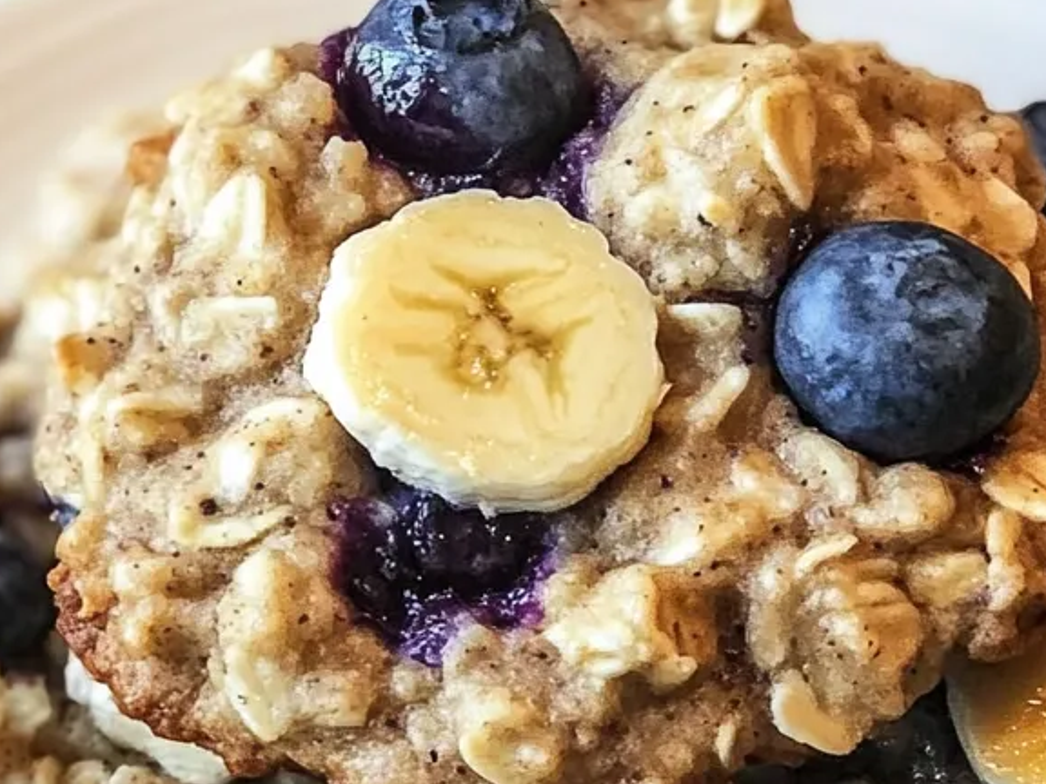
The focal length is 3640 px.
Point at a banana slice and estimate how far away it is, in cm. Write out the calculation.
Pixel: (487, 351)
Opposite edges: (325, 293), (652, 412)
Size in pixels = sqrt((652 - 325)^2 + (412 - 293)^2) = 348 px
Physical size ≈ 2.3 cm
Depth = focal length * physical size / size in pixels = 3640 * 2.3 / 348 = 24.1 cm
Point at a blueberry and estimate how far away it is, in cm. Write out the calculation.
Pixel: (905, 342)
Opposite edges: (778, 305), (1037, 374)
Size in pixels = sqrt((1037 - 778)^2 + (374 - 305)^2) = 268 px
Physical size ≈ 1.7 cm
Depth = focal length * physical size / size in pixels = 3640 * 1.7 / 268 = 23.1 cm
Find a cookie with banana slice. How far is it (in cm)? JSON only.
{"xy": [576, 411], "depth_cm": 23.5}
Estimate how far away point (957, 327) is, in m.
0.232
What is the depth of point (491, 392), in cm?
23.5
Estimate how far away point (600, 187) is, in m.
0.244
